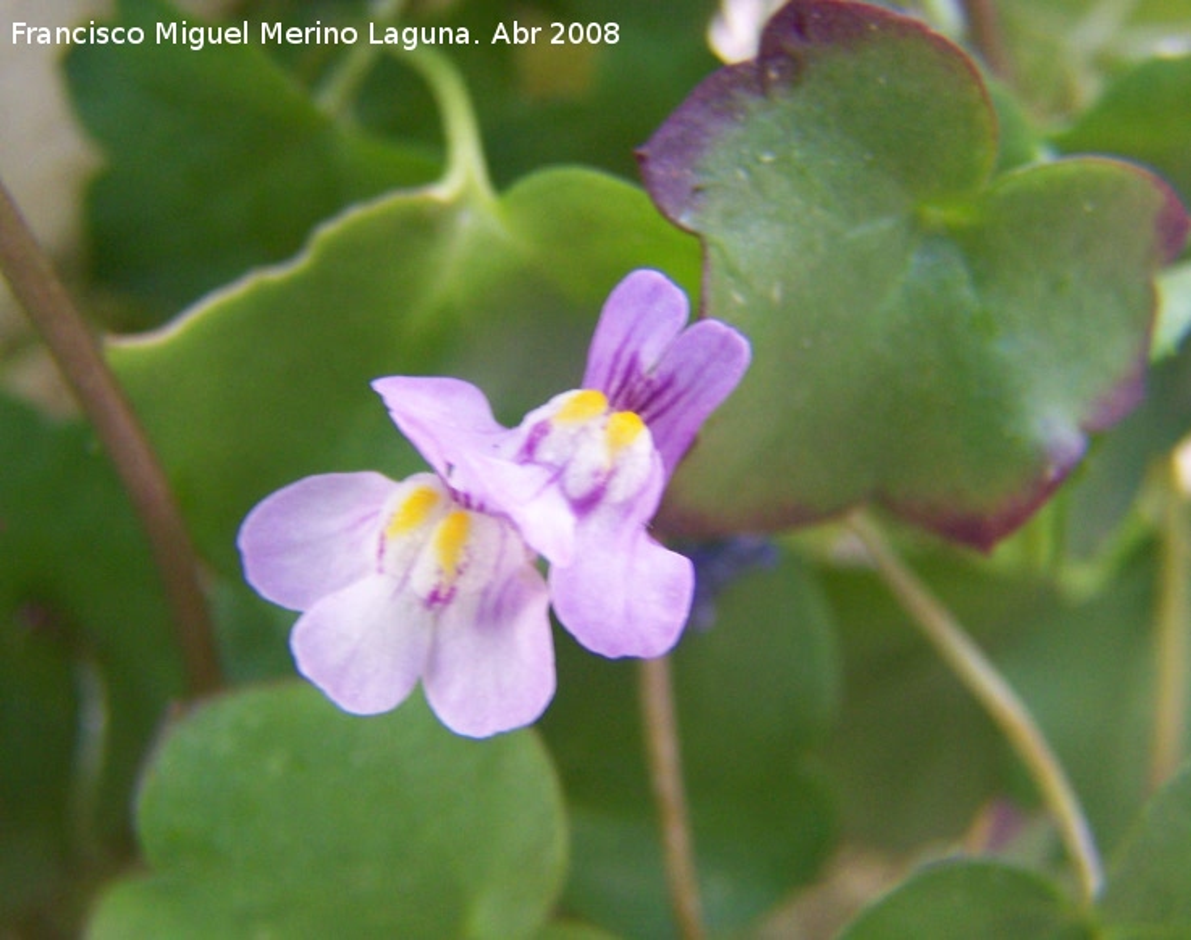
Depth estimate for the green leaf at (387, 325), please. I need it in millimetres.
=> 72
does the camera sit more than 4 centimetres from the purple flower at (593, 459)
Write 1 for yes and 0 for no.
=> 1
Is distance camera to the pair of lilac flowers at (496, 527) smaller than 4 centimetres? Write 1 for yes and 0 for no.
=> 0
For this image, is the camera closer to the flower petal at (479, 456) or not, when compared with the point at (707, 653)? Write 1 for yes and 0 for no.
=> 1
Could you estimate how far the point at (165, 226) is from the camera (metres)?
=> 0.087
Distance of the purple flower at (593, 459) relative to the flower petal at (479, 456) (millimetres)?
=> 4
